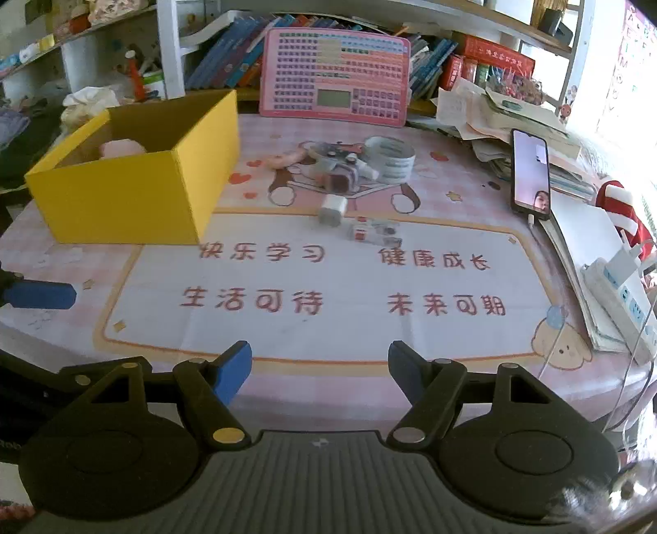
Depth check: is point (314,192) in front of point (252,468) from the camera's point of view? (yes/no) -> no
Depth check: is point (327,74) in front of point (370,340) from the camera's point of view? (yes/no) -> no
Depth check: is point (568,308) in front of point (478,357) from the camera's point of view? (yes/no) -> no
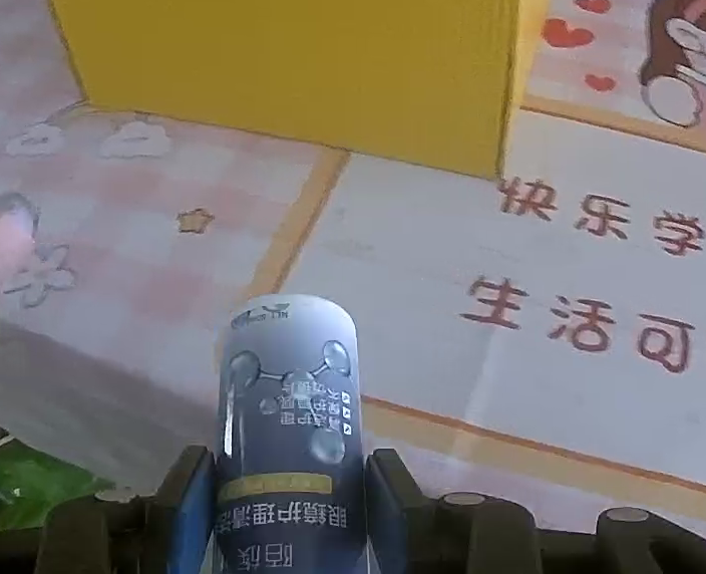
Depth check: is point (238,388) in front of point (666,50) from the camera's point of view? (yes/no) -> yes
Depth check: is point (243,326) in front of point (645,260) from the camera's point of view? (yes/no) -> yes
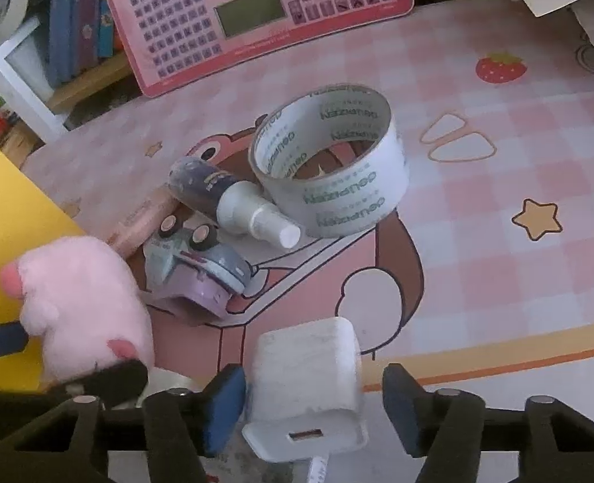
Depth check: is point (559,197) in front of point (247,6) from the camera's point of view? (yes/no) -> yes
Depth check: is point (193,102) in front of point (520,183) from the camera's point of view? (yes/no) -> no
